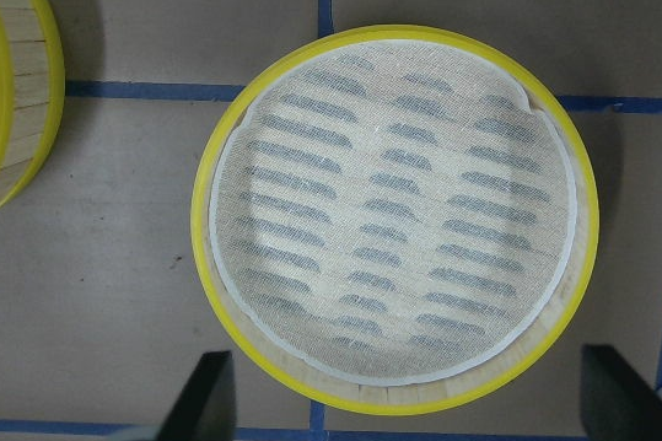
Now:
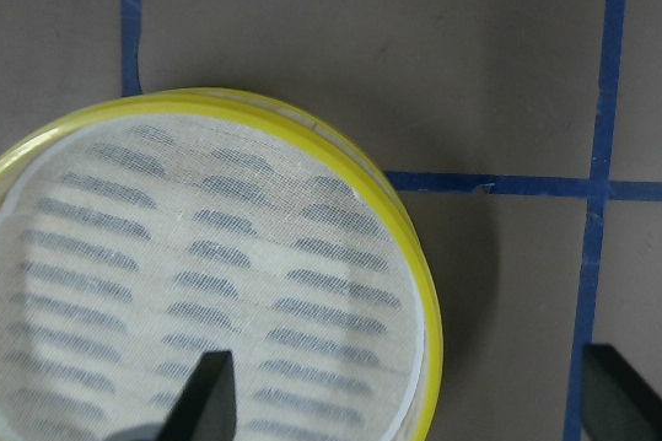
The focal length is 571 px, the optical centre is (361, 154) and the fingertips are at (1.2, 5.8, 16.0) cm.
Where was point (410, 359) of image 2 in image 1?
[560, 241]
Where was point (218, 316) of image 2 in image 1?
[405, 209]
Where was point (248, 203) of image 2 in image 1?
[432, 117]
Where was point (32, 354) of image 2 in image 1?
[255, 241]
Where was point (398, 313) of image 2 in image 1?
[549, 206]
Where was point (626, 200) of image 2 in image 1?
out of view
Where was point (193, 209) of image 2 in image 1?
[388, 123]
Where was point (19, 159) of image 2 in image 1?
[258, 85]
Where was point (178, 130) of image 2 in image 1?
[380, 58]
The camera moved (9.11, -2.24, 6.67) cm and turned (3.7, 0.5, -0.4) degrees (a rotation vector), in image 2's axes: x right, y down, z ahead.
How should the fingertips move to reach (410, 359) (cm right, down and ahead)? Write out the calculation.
Match in image 1: (560, 241)
Lens distortion: small
Without the rotation = (560, 241) rotated by (-3.7, -0.5, 0.4) degrees = (556, 280)
Parallax in x = 556 - 410 = 146 px
Pixels from centre = 556 - 361 = 195 px
Depth = (focal length * move right - pixels from centre * move ahead) / parallax = (571 * 9.11 - 195 * 6.67) / 146 = (5201.81 - 1300.65) / 146 = 3901.16 / 146 = 26.7 cm
Right of the camera = (x - centre x) * depth / focal length = (410 - 361) * 26.7 / 571 = 2.3 cm
Down from the camera = (y - centre y) * depth / focal length = (359 - 154) * 26.7 / 571 = 9.6 cm
From the fingertips = (right, down, depth) - fingertips = (2.3, 9.6, 26.7) - (1.2, 5.8, 16.0) = (1.1, 3.8, 10.7) cm
Between the fingers? no
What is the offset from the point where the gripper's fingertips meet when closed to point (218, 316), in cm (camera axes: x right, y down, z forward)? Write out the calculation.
Match in image 1: (405, 209)
Lens distortion: small
Without the rotation = (405, 209) rotated by (-3.7, -0.5, 0.4) degrees = (400, 247)
Parallax in x = 400 - 218 = 182 px
Pixels from centre = 400 - 361 = 39 px
Depth = (focal length * move right - pixels from centre * move ahead) / parallax = (571 * 9.11 - 39 * 6.67) / 182 = (5201.81 - 260.13) / 182 = 4941.68 / 182 = 27.2 cm
Right of the camera = (x - centre x) * depth / focal length = (218 - 361) * 27.2 / 571 = -6.8 cm
Down from the camera = (y - centre y) * depth / focal length = (316 - 154) * 27.2 / 571 = 7.7 cm
From the fingertips = (right, down, depth) - fingertips = (-6.8, 7.7, 27.2) - (1.2, 5.8, 16.0) = (-8.0, 1.9, 11.2) cm
Between the fingers? no
